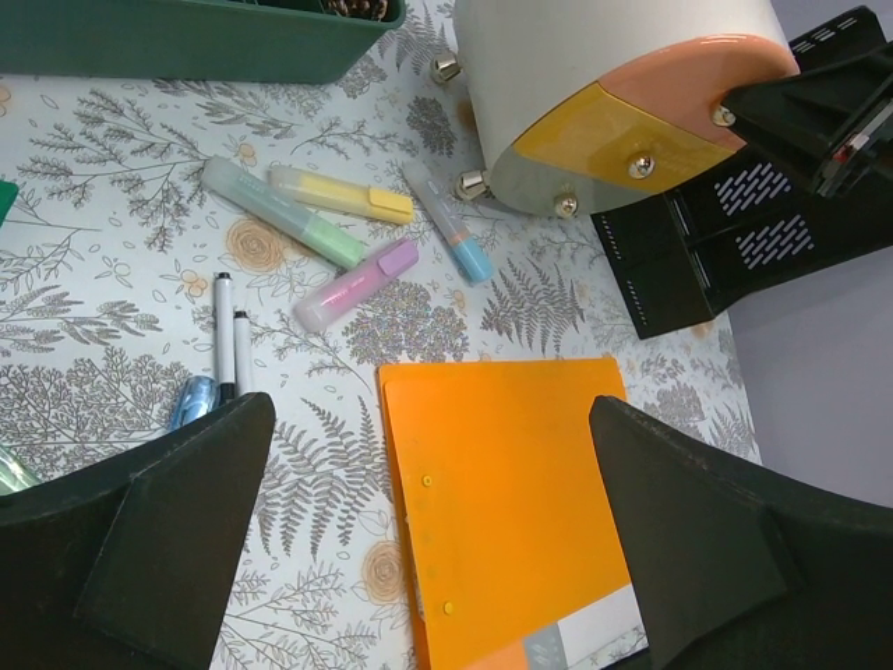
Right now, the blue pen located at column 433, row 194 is 34.8 centimeters from the gripper tips.
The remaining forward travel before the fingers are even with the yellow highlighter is 25.6 centimeters.
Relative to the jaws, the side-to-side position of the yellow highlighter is 8.3 centimeters to the left.
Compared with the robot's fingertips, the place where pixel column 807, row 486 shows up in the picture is lower.
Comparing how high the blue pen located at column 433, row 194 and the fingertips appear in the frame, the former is higher.
